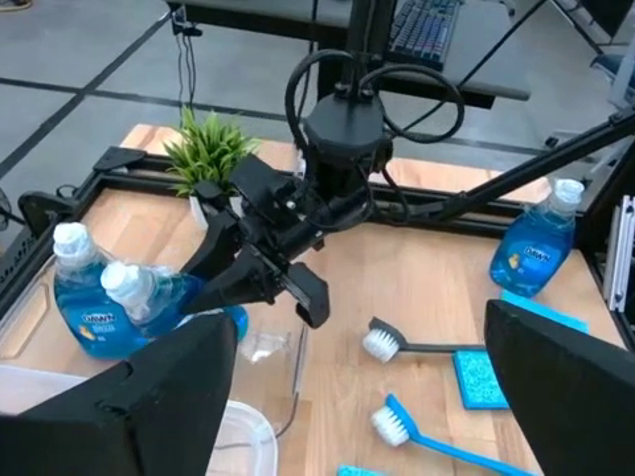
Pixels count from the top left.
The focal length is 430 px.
- Give me the depth of pixel 163,159.
[A] 107.3cm [B] 67.4cm [C] 42.4cm
- B
- What's the depth to pixel 386,357?
[A] 31.4cm [B] 21.5cm [C] 45.9cm [D] 14.7cm
- C
- So is pixel 107,290 further from the camera than 13cm, would you say?
[A] Yes [B] No
- A
- What's the depth to pixel 351,362?
[A] 46.9cm [B] 80.2cm [C] 27.4cm [D] 16.0cm
- A
- Determine the additional camera distance of pixel 454,302 over pixel 572,370.
[A] 46.7cm [B] 75.3cm [C] 28.9cm
- A
- Work out how far pixel 386,357 is from pixel 89,299.
[A] 29.8cm [B] 16.1cm
- A
- How far away from the viewer does pixel 89,299 sit?
[A] 159.3cm [B] 77.5cm [C] 37.7cm [D] 327.4cm
- C
